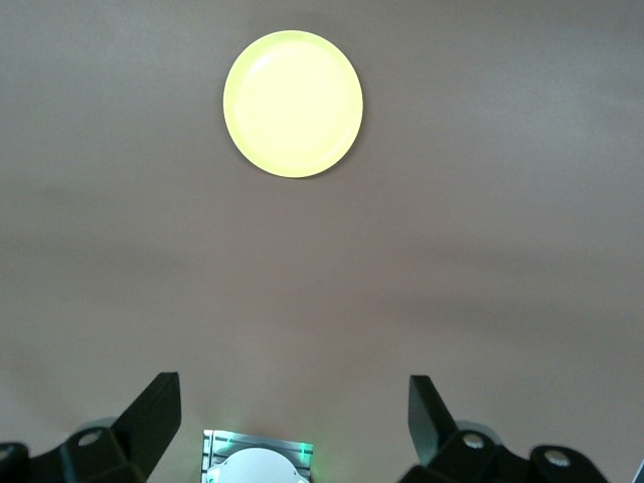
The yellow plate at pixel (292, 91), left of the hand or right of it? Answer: Should be left.
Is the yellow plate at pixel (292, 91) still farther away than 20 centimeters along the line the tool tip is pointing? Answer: Yes
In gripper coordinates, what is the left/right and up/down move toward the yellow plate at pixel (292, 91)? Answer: Move the gripper 2.9 centimeters left and 22.1 centimeters up.
